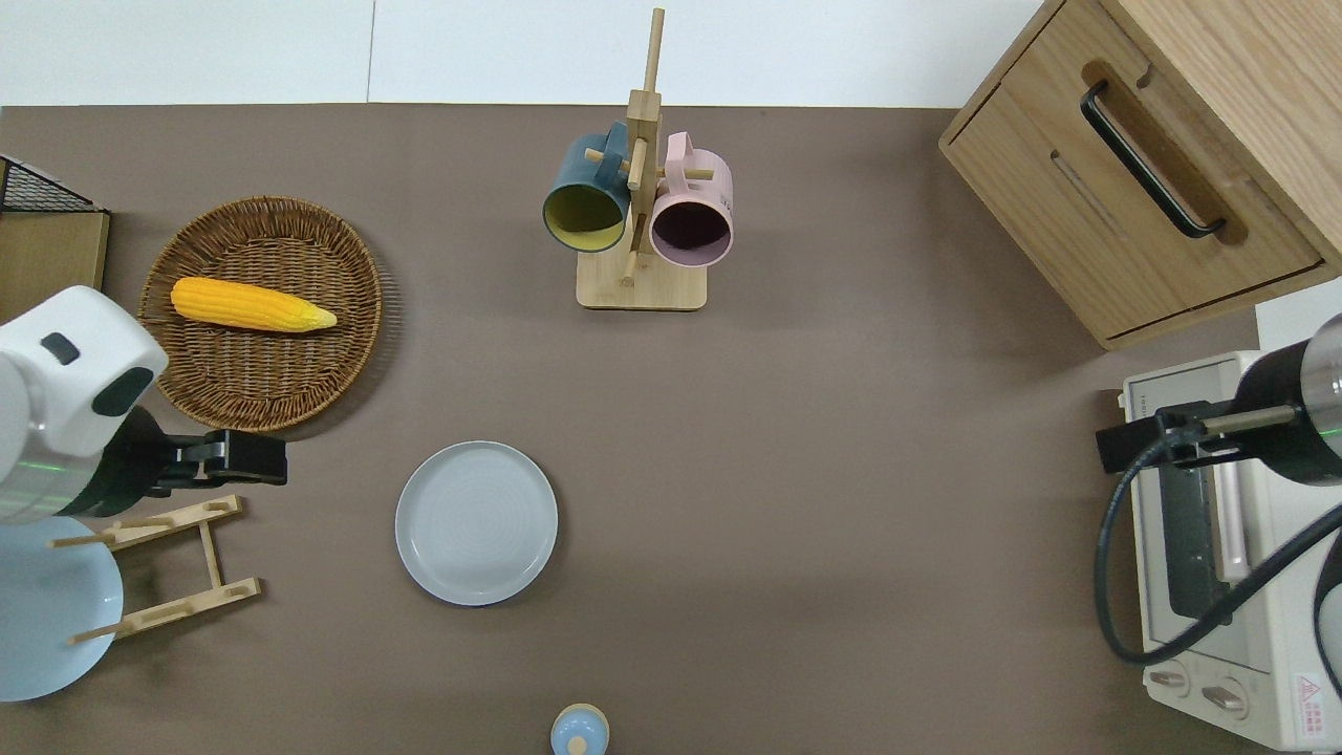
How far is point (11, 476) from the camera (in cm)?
34.3
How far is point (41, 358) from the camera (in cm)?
36.7
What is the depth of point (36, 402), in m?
0.353
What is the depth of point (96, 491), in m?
0.403
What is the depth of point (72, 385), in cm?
36.4
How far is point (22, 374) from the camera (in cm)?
35.3
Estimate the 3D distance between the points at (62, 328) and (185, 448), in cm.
11.0
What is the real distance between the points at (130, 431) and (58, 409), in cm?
6.5
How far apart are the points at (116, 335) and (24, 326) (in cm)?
4.4
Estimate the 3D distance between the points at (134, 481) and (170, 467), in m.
0.027
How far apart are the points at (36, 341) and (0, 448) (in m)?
0.065
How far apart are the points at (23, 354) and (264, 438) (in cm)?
14.6
